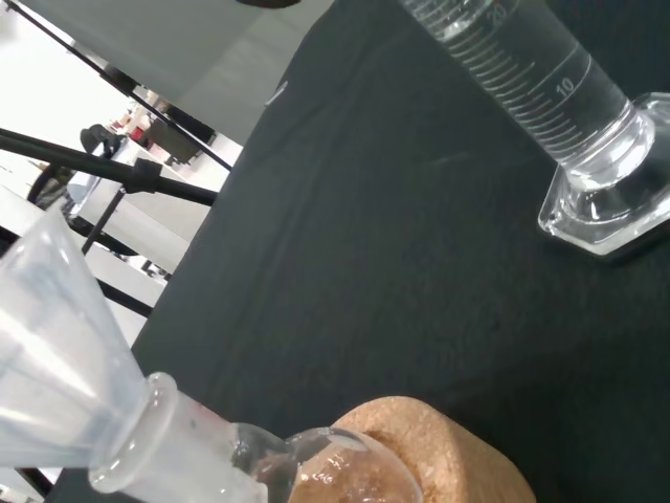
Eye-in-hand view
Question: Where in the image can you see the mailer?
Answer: I'd need a view that shows the mailer, and this one doesn't.

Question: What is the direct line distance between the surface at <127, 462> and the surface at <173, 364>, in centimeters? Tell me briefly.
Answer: Around 34.1 centimetres, point to point.

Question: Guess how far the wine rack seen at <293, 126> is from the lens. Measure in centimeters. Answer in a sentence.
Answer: I can't tell, because I don't see any wine rack.

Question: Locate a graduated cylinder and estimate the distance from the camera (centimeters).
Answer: <529, 94>, 17.6 centimetres

